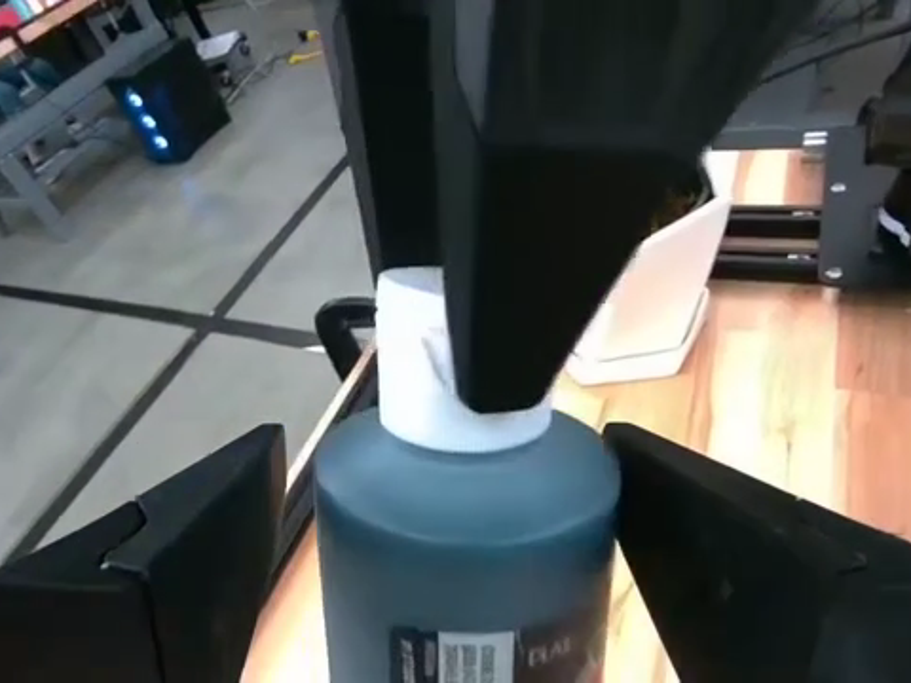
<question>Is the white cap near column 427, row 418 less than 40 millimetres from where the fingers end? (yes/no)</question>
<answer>yes</answer>
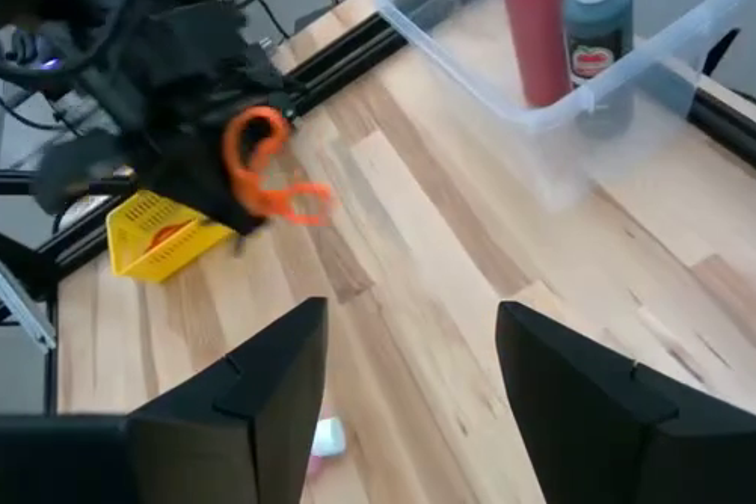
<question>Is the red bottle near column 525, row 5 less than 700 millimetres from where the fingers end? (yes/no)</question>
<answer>yes</answer>
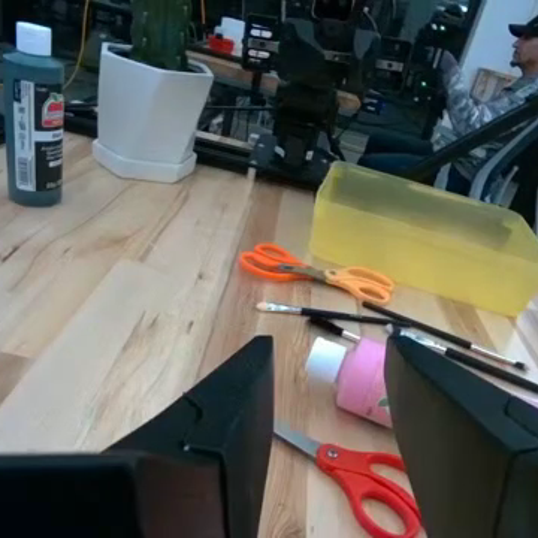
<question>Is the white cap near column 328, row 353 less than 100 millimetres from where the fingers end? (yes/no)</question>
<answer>no</answer>
